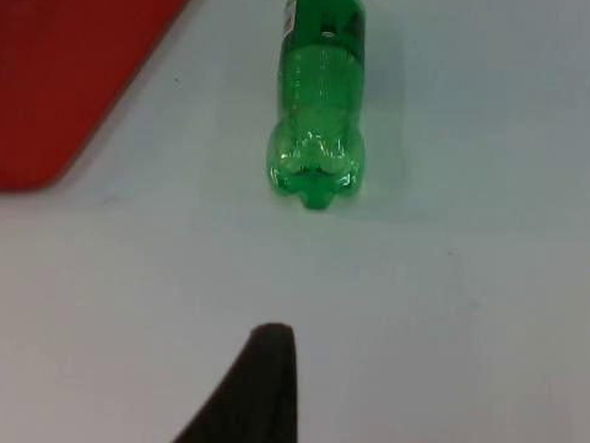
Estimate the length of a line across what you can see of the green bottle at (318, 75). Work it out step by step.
Actual span: about 5.6 cm
Endpoints: (278, 75), (363, 76)
Span in the image = sqrt((363 - 278)^2 + (76 - 75)^2) = 85 px
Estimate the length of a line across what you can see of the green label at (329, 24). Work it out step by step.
Actual span: about 5.5 cm
Endpoints: (285, 19), (363, 28)
Span in the image = sqrt((363 - 285)^2 + (28 - 19)^2) = 79 px
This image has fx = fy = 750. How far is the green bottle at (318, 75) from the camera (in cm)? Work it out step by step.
Depth = focal length * actual span / span in the image = 750 * 5.6 / 85 = 49.4 cm
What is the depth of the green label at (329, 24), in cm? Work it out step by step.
Depth = focal length * actual span / span in the image = 750 * 5.5 / 79 = 52.2 cm
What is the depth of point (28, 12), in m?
0.608
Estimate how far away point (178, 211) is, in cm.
48.3
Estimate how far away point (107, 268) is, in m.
0.455
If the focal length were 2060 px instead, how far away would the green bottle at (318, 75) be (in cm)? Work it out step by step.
Depth = focal length * actual span / span in the image = 2060 * 5.6 / 85 = 135.7 cm
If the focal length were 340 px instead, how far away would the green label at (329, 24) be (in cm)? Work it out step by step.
Depth = focal length * actual span / span in the image = 340 * 5.5 / 79 = 23.7 cm
